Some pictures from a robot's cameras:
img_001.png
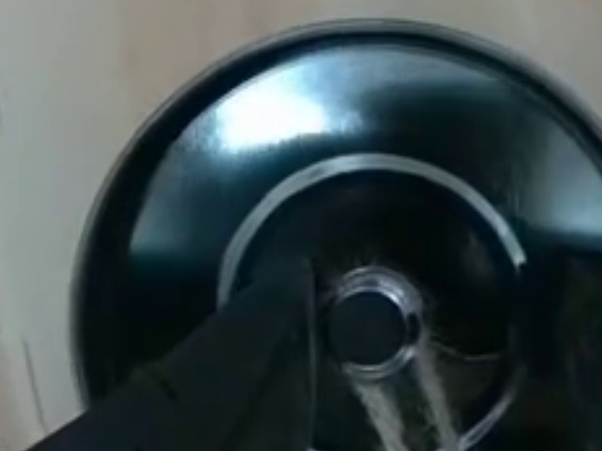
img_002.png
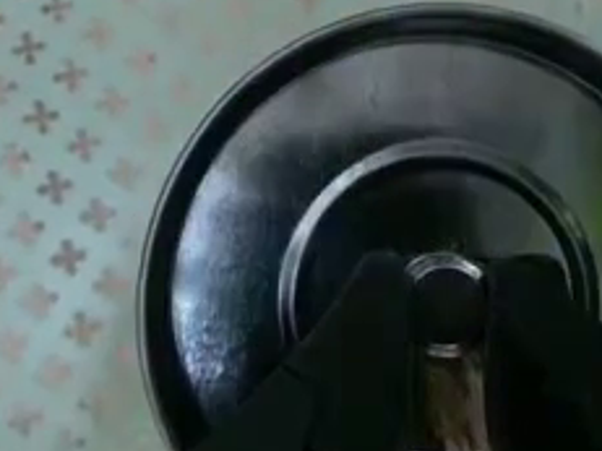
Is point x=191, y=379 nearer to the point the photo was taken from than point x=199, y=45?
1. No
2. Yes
2. Yes
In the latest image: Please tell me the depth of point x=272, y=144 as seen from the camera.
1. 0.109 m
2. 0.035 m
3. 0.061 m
1. 0.109 m
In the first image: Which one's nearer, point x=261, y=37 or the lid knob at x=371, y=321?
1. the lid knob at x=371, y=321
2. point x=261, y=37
1. the lid knob at x=371, y=321
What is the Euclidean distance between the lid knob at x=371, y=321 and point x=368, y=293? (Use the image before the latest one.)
0.004 m.
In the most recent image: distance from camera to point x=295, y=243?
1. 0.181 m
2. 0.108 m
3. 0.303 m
2. 0.108 m
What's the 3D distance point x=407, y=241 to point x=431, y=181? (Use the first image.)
0.009 m.
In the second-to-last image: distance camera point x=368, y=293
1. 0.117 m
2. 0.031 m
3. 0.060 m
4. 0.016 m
1. 0.117 m
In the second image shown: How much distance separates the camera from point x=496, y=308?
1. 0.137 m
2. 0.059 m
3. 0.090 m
3. 0.090 m
